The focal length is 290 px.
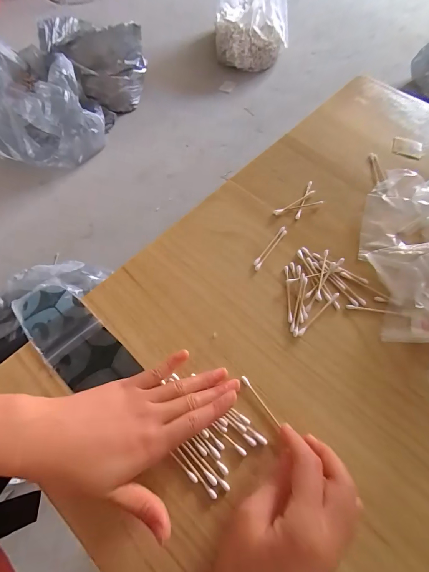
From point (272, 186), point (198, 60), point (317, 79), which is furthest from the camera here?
point (198, 60)

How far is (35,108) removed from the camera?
0.97 meters

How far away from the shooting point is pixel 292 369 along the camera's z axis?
29.4cm

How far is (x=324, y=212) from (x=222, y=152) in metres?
0.93

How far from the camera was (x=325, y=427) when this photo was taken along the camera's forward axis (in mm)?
270

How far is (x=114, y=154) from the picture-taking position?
1.16 metres

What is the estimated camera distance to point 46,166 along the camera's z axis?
1098mm

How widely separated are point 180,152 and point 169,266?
98.4 centimetres

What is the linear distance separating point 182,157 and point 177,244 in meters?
0.94

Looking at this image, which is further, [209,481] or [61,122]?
[61,122]

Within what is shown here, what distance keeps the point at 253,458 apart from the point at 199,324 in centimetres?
13.7

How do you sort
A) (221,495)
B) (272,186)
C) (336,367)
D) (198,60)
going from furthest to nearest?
(198,60) > (272,186) > (336,367) > (221,495)

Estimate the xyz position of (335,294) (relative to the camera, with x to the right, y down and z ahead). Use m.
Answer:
(0.138, 0.010, 0.327)

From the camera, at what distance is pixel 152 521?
0.20 m

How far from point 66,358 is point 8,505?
18.5cm

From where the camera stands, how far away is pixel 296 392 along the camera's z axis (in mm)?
284

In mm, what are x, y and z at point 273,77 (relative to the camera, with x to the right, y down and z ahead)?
(272, -958, 1321)

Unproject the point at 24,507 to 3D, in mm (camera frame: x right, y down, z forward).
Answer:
(-222, 258, 334)

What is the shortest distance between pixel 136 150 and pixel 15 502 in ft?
3.84

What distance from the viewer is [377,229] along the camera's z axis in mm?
364

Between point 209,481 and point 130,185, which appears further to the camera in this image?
point 130,185

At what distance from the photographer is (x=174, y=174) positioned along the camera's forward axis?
3.740ft

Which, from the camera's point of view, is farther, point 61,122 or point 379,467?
point 61,122
